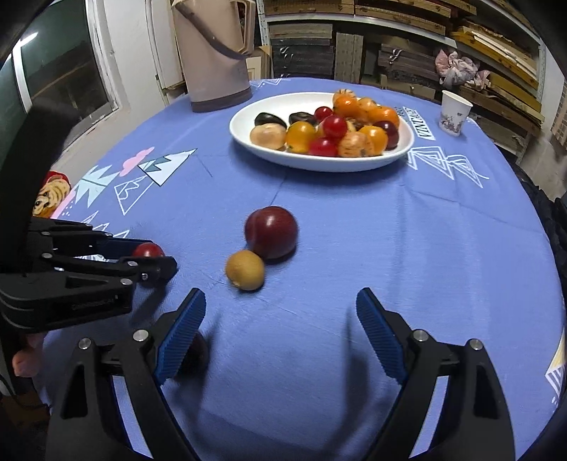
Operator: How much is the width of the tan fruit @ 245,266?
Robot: 2.8 cm
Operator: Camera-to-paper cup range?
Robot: 30.6 cm
